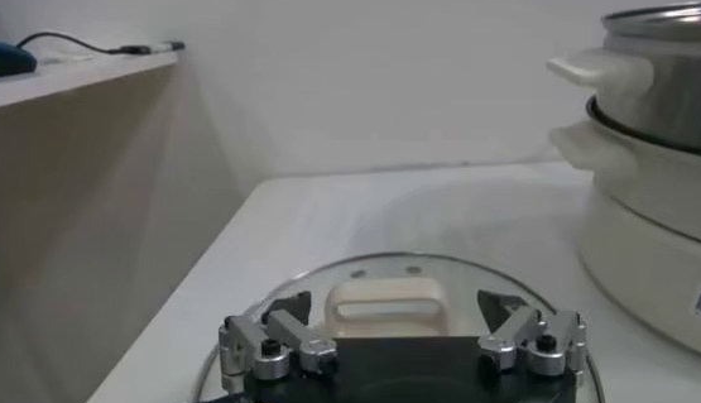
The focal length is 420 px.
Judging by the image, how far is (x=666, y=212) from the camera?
265mm

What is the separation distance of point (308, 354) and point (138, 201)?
696mm

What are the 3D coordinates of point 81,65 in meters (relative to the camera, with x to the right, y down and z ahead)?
(-0.326, -0.165, 0.518)

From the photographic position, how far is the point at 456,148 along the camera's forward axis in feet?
2.086

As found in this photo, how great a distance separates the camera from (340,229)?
0.501 meters

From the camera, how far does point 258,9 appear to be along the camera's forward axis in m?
0.594

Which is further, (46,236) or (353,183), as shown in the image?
(46,236)

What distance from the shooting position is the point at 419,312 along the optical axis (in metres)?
0.288

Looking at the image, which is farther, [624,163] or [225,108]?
[225,108]

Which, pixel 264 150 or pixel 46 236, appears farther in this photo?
pixel 46 236

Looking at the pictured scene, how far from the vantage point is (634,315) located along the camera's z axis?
0.308 m

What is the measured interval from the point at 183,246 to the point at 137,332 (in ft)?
0.844

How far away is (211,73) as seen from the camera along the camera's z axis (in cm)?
64.1

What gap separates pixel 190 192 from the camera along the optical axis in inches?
28.68

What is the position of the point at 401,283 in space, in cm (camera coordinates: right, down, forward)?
(3.4, 5.5, 27.9)

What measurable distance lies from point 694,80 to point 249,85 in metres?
0.554

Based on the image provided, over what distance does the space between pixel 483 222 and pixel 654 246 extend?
210 millimetres

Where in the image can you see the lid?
(346, 274)
